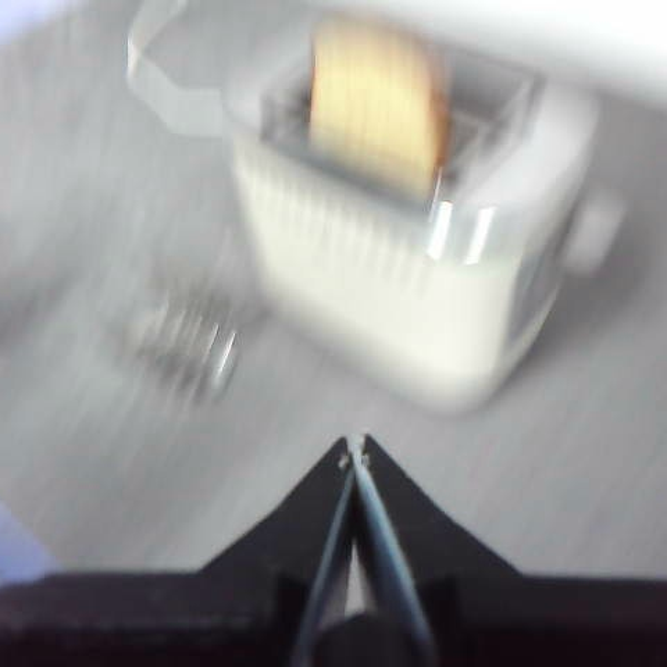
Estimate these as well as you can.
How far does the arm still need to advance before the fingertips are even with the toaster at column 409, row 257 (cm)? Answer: 29.3
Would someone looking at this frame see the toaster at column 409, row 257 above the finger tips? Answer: yes
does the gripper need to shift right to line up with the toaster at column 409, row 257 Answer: yes
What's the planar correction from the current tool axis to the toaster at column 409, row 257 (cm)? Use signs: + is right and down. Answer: (3.4, 3.0)
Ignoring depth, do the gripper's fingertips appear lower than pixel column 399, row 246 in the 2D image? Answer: yes
